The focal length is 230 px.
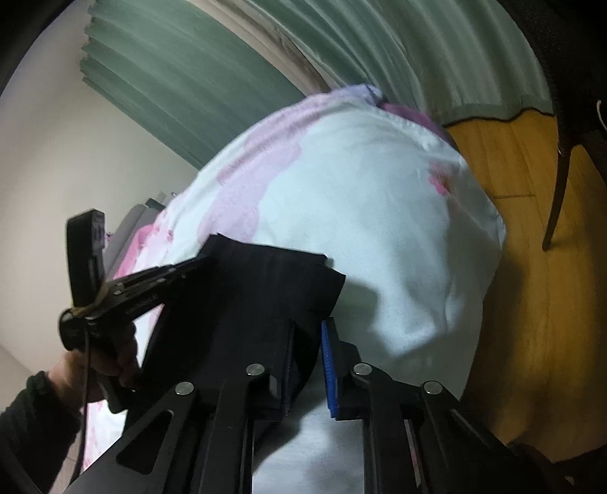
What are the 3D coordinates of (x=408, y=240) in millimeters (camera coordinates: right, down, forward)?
(68, -14, 145)

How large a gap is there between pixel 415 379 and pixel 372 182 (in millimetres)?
142

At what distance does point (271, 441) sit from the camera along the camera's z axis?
10.2 centimetres

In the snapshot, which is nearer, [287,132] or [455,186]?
[455,186]

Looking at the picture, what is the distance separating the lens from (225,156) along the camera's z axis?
13.48 inches

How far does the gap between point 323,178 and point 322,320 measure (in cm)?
11.7

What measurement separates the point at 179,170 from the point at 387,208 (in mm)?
2494

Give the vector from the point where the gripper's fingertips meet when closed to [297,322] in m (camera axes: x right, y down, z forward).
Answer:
(-0.006, -0.001, 0.004)

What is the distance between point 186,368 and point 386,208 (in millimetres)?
205

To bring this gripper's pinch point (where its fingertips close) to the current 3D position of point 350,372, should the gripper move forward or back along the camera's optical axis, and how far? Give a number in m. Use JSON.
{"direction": "back", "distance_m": 0.051}

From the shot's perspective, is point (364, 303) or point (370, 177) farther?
point (370, 177)

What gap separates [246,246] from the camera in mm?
205

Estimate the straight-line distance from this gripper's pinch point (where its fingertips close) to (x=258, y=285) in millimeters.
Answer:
59

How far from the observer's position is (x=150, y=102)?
1269 mm

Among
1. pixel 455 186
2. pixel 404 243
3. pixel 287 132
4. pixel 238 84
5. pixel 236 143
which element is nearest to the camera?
pixel 404 243

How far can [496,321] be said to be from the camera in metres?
0.406

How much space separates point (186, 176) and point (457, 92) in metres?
2.400

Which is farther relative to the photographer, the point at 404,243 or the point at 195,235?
the point at 195,235

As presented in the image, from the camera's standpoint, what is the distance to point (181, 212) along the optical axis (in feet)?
1.142

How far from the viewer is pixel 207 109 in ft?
4.203

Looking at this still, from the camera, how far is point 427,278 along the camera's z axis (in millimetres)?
137

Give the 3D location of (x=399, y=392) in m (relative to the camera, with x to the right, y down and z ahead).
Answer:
(0.032, 0.046, 0.068)

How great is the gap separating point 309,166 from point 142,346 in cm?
31.1

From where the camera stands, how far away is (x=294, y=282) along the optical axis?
0.151 m

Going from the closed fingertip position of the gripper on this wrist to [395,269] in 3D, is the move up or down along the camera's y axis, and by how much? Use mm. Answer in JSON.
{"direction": "up", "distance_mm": 31}

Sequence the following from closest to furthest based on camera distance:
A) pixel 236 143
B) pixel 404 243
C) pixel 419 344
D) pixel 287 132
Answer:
pixel 419 344
pixel 404 243
pixel 287 132
pixel 236 143

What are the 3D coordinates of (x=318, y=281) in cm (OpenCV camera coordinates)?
(0.7, 1.3, 14.2)
